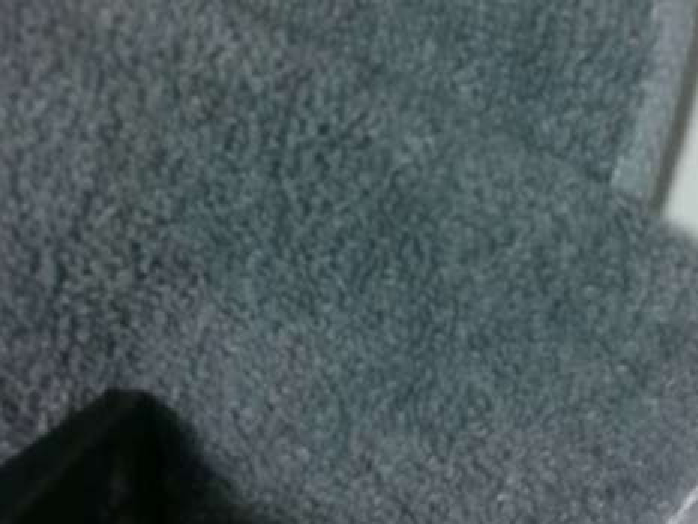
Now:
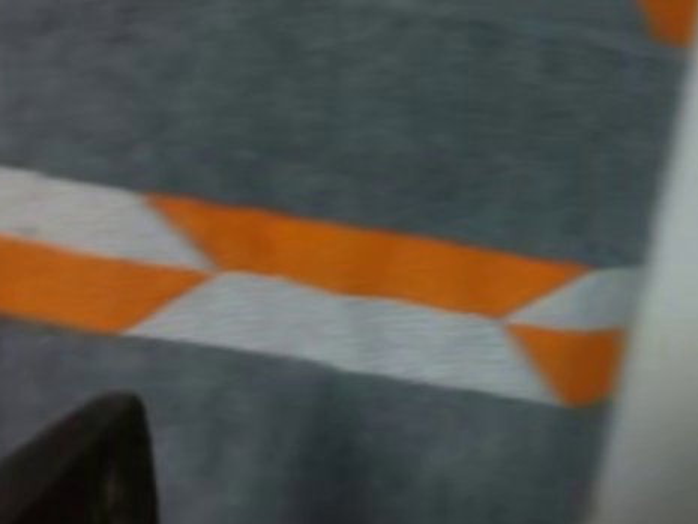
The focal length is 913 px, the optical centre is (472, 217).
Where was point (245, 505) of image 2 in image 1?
out of view
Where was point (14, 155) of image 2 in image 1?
out of view
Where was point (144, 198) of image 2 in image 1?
out of view
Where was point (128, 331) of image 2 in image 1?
out of view
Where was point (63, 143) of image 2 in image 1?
out of view
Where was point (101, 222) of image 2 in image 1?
out of view
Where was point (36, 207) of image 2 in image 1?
out of view
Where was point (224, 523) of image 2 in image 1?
out of view
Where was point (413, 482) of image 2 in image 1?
out of view
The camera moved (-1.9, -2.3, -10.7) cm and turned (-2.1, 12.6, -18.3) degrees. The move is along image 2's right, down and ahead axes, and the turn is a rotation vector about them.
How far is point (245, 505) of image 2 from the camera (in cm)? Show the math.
Match in image 1: out of view, so can't triangulate
Estimated depth ≈ 20.9 cm
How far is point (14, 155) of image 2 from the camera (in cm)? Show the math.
Match in image 1: out of view, so can't triangulate
Estimated depth ≈ 18.8 cm
